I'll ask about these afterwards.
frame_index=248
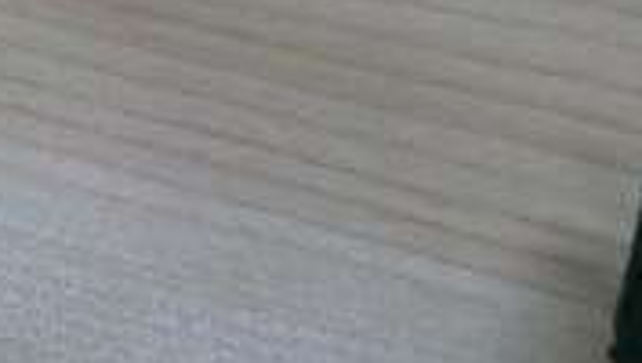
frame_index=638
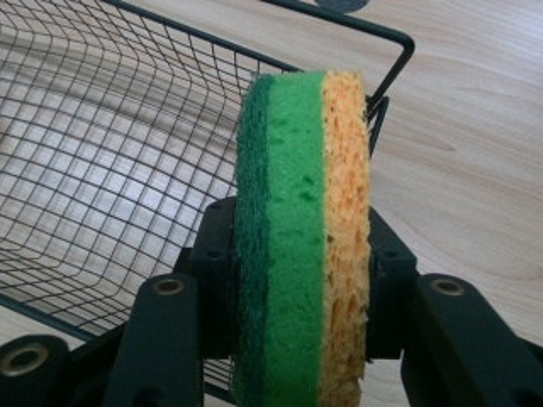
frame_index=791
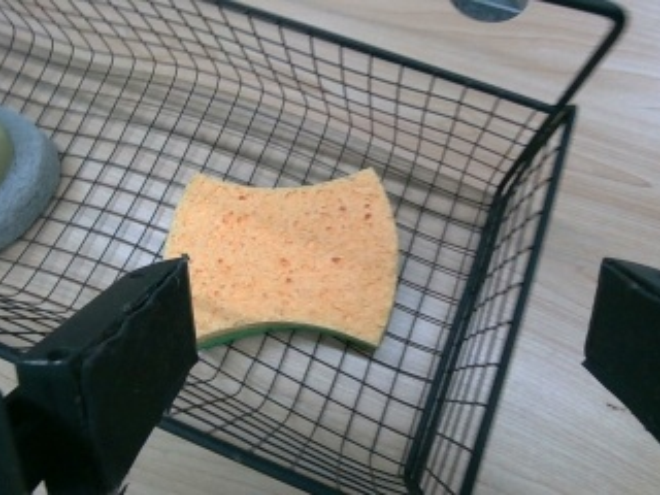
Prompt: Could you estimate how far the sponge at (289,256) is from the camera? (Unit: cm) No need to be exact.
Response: ~20 cm.

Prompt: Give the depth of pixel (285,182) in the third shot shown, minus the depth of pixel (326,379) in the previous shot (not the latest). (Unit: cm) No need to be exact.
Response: 16 cm.

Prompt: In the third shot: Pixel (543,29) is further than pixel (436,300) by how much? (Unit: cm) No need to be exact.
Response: ~5 cm.

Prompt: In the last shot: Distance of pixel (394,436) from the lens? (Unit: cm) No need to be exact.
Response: ~19 cm.

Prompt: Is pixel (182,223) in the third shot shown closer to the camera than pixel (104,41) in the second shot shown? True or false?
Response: True.

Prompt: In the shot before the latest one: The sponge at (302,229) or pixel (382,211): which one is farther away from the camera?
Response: Pixel (382,211).

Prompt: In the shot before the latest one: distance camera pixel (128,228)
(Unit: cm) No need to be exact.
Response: ~23 cm.

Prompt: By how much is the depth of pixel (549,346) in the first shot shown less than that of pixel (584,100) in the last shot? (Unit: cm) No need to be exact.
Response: 14 cm.

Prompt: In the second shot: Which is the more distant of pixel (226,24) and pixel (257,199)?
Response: Pixel (226,24).

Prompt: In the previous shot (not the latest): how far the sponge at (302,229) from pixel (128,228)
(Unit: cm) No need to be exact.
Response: ~18 cm.

